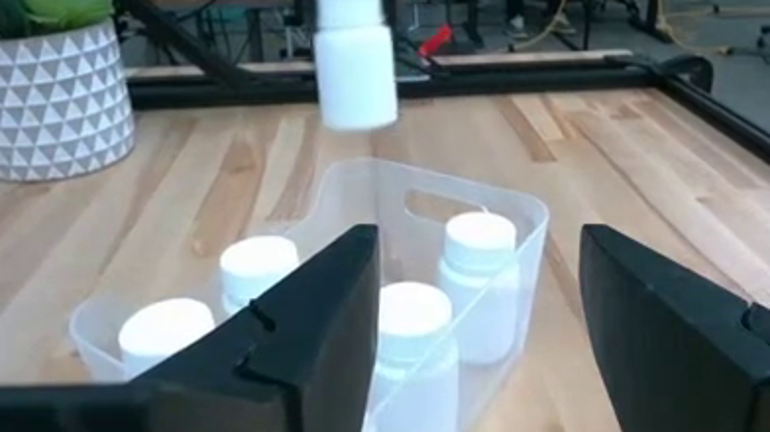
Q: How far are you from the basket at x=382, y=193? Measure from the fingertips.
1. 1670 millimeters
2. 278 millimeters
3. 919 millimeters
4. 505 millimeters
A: 2
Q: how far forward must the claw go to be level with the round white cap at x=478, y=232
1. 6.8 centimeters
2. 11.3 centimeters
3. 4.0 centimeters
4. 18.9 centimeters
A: 4
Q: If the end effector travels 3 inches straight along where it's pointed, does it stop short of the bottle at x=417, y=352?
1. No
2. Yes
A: 2
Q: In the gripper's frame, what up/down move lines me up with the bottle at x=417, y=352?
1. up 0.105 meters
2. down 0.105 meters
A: 2
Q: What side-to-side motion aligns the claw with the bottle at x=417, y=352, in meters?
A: Left 0.017 meters.
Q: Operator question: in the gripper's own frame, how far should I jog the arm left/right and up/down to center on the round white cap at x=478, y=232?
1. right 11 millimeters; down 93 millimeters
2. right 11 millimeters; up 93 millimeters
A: 1
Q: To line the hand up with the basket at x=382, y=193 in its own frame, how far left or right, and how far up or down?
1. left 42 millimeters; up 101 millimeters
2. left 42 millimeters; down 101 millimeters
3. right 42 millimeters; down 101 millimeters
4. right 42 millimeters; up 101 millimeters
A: 2
